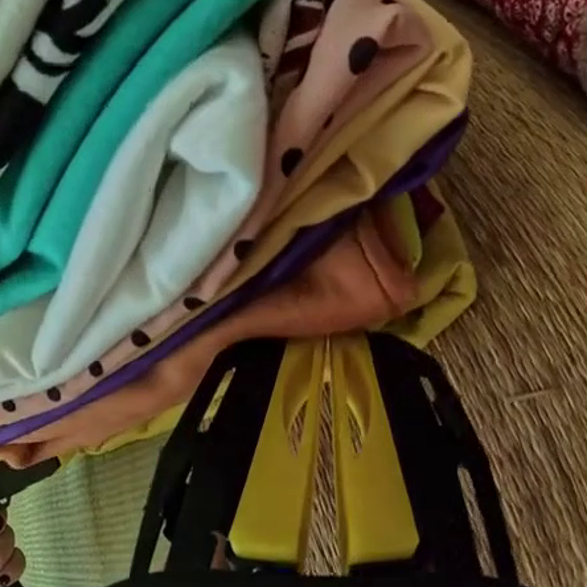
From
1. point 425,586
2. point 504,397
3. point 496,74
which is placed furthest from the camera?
point 496,74

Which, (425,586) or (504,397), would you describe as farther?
(504,397)

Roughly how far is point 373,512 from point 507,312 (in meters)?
0.137

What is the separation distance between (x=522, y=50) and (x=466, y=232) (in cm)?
14.6

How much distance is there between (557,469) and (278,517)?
0.140m

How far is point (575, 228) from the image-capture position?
0.492 feet

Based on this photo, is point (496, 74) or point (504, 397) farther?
point (496, 74)

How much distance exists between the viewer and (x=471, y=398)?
0.156m

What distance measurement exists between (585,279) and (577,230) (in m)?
0.026

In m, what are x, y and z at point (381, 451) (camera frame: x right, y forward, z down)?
(0.018, 0.071, 0.033)

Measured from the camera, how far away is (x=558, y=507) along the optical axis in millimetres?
118

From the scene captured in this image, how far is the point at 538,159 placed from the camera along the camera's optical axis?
16.9 centimetres

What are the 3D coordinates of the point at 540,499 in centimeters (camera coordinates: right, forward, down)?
(10.8, 12.3, 8.9)

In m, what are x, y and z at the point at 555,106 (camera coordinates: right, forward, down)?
(0.151, 0.169, -0.115)

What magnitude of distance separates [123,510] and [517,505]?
279 mm

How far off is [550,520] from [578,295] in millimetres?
105

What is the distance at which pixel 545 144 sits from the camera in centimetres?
16.8

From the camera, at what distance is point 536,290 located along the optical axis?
0.507 feet

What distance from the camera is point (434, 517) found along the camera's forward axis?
5.7 cm

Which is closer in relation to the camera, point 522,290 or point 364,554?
point 364,554

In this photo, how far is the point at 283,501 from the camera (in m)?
0.063

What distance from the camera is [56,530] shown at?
28.9 centimetres

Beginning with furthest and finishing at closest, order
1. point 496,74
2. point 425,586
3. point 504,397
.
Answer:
point 496,74
point 504,397
point 425,586
